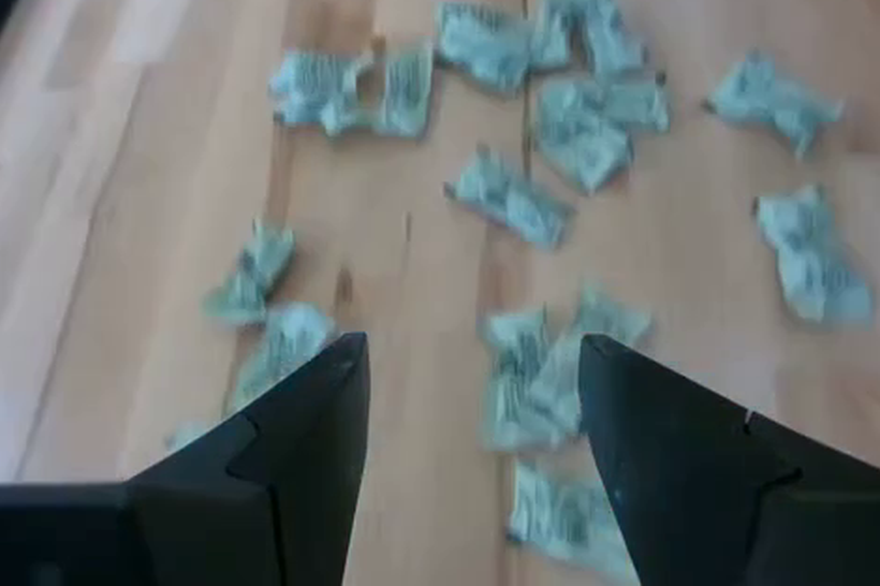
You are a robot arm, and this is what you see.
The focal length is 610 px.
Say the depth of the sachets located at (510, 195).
Looks like 26.9 centimeters.
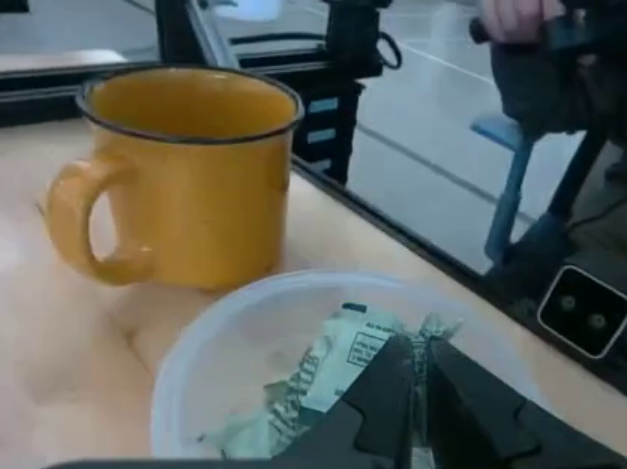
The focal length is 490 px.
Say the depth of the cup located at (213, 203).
Looks like 24.2 centimeters.
